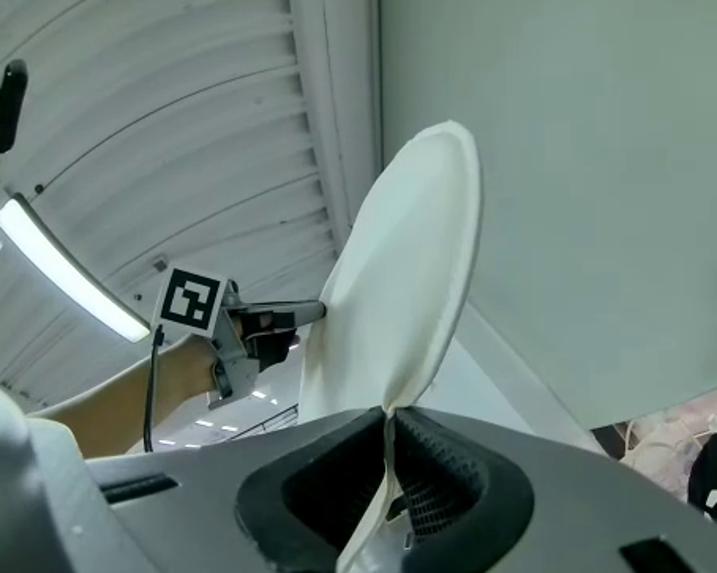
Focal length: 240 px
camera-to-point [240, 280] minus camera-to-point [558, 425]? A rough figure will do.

Point [240, 280] sits deeper in the scene than point [558, 425], by 4 feet.

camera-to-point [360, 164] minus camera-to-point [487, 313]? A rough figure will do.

Point [360, 164] sits deeper in the scene than point [487, 313], by 1 foot.

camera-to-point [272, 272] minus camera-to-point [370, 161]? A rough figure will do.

Point [272, 272] sits deeper in the scene than point [370, 161], by 2 feet.

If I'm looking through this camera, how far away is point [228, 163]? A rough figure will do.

From the viewpoint of this photo, point [228, 163] is 4 feet away.

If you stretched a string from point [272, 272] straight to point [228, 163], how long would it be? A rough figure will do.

The estimated distance from point [228, 163] to point [272, 272] is 3 feet.

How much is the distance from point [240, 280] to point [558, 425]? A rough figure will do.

The distance of point [240, 280] from point [558, 425] is about 7 feet.

